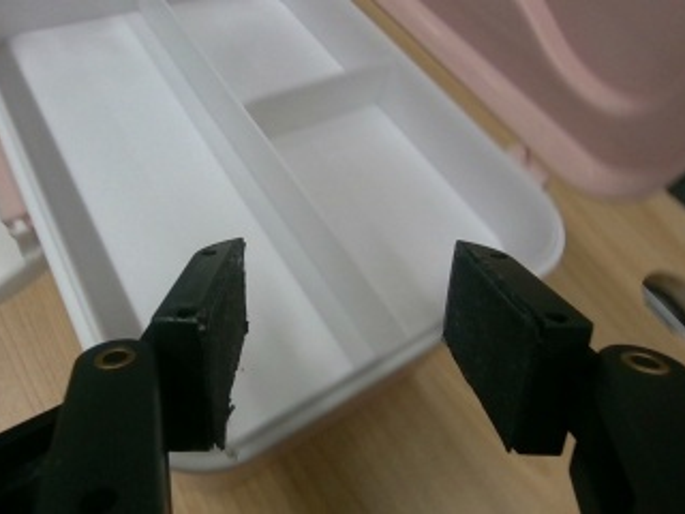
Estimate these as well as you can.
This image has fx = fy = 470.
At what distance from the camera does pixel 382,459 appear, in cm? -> ~24.1 centimeters
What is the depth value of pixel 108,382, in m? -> ~0.059 meters
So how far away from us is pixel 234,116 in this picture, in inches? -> ~7.7 inches
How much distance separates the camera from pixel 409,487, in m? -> ~0.238 meters
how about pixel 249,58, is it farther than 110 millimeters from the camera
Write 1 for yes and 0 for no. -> 1
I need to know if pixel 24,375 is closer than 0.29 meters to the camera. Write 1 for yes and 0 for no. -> 1
